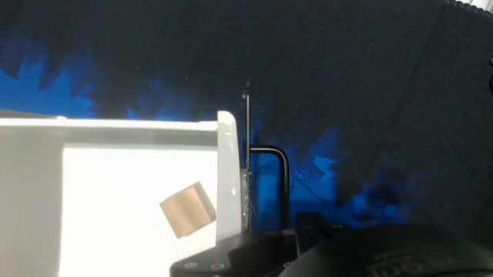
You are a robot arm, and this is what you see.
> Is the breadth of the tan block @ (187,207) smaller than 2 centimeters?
No.
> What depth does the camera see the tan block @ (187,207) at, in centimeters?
26.4 centimeters.
